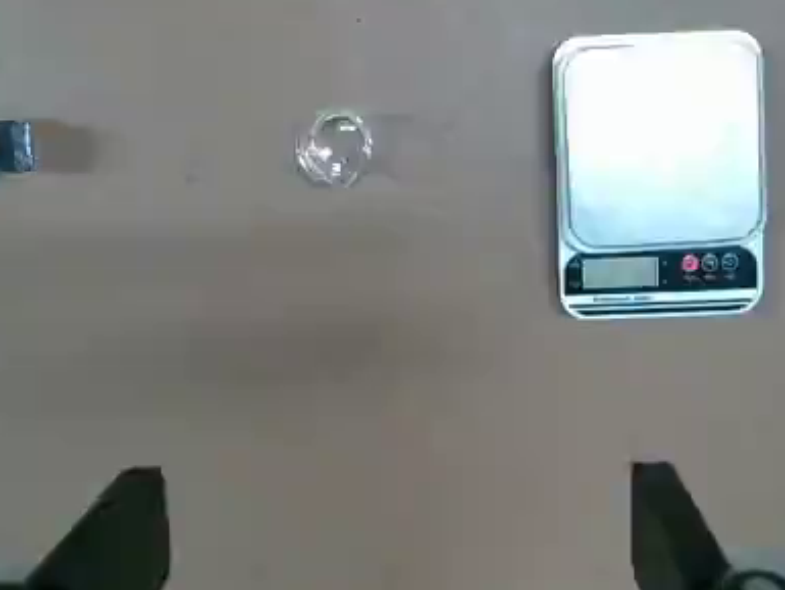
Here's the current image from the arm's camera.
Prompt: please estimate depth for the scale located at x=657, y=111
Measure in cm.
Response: It's about 54.2 centimetres away.

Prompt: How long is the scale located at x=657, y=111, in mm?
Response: 199 millimetres.

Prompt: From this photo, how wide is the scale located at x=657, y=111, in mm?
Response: Approximately 142 millimetres.

